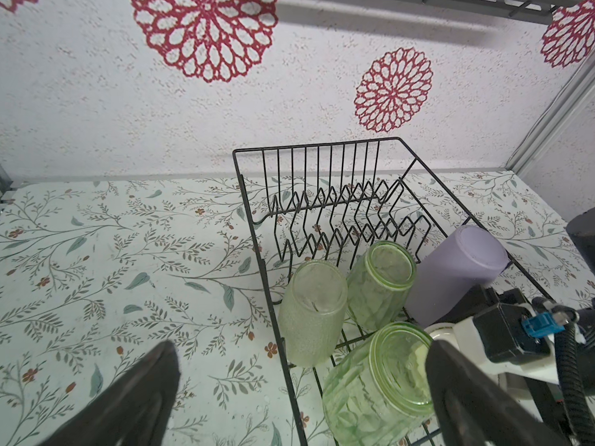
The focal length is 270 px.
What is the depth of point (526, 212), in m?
0.637
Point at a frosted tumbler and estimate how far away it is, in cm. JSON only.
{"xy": [311, 313], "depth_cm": 25.4}
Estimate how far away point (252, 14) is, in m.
0.422
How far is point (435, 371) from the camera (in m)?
0.090
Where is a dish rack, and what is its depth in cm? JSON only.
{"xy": [330, 198], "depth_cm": 56.5}
